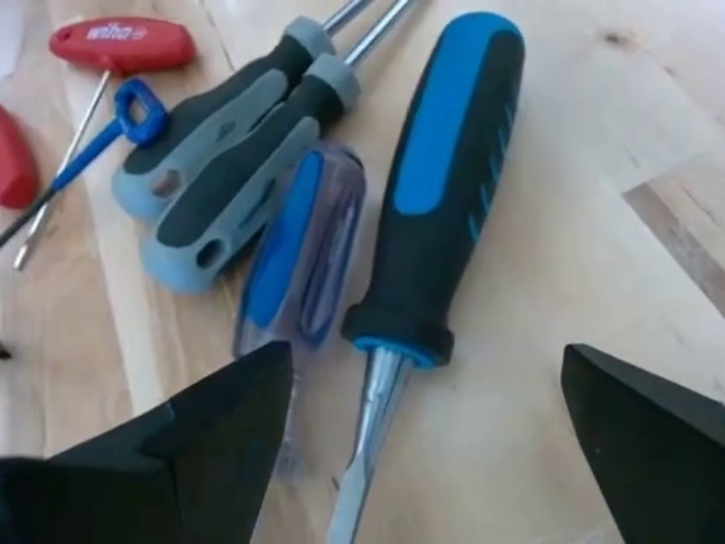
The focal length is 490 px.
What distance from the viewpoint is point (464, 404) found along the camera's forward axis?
144mm

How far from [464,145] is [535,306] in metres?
0.054

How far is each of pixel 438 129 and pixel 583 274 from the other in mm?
64

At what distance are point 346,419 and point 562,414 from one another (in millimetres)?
63

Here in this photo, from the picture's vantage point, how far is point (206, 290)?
17.9 cm

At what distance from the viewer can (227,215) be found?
6.29 inches

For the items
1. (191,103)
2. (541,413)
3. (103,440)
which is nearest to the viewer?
(103,440)

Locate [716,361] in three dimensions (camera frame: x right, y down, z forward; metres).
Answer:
(0.100, 0.025, 0.132)

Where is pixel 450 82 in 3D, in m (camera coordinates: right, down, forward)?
(0.027, -0.058, 0.148)

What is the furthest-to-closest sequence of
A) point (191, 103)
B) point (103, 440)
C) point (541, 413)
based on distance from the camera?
1. point (191, 103)
2. point (541, 413)
3. point (103, 440)

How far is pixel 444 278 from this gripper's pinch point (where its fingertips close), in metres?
0.034

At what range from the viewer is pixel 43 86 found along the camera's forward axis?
24.6cm

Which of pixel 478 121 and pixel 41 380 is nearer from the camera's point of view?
pixel 478 121

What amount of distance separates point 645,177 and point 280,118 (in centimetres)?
12.7

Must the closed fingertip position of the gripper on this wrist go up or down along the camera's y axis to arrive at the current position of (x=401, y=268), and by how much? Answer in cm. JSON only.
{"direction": "up", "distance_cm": 2.0}

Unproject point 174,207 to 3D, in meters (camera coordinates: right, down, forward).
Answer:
(-0.060, -0.020, 0.158)

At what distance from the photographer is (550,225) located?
6.26 inches

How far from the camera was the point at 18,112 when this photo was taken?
0.243 m

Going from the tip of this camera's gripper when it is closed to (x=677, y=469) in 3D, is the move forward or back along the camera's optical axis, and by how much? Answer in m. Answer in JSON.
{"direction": "back", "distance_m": 0.040}

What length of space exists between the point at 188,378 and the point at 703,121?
0.196m

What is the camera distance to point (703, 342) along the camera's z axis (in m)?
0.135

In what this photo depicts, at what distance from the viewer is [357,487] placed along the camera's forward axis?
13.6cm

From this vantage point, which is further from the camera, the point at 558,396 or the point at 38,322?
the point at 38,322

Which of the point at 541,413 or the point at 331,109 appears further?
the point at 331,109

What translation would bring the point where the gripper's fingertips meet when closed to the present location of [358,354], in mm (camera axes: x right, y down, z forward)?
(-17, 7, 49)

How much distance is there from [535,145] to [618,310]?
0.065 m

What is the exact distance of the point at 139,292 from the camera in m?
0.185
